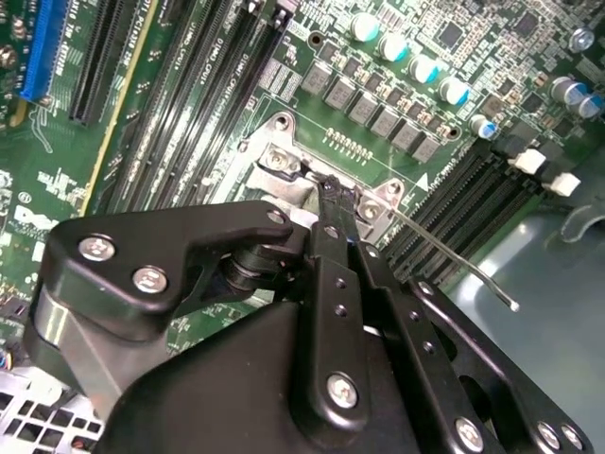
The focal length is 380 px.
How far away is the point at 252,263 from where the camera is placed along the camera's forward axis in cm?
11.1

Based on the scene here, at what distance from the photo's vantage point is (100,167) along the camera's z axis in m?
0.125

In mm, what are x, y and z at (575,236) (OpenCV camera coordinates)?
(111, 5, 150)

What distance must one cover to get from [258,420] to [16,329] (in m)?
0.214

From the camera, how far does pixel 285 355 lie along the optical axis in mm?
75

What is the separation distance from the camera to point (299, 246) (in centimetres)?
11.9

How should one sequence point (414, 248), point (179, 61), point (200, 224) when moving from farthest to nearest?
point (414, 248)
point (179, 61)
point (200, 224)

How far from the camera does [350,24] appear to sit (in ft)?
0.429

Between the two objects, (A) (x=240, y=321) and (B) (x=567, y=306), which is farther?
(B) (x=567, y=306)

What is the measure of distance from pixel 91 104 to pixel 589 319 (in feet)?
0.652

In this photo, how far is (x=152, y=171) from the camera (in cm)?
15.6

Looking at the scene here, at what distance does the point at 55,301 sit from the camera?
0.069 meters

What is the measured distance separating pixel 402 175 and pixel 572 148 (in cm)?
7.1

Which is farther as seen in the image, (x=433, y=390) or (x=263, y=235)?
(x=263, y=235)

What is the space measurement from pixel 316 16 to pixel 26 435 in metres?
0.295

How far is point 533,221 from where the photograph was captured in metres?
0.173

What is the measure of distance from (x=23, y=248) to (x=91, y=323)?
0.147 m

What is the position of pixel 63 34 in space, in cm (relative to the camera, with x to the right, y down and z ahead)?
(-8.5, -6.8, 13.2)

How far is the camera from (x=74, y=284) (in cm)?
6.6

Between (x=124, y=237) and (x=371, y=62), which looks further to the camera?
(x=371, y=62)

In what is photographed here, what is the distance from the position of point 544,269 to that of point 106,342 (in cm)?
16.9

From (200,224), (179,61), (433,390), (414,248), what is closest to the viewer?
(433,390)

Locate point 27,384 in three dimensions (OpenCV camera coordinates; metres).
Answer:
(-0.188, 0.110, 0.254)
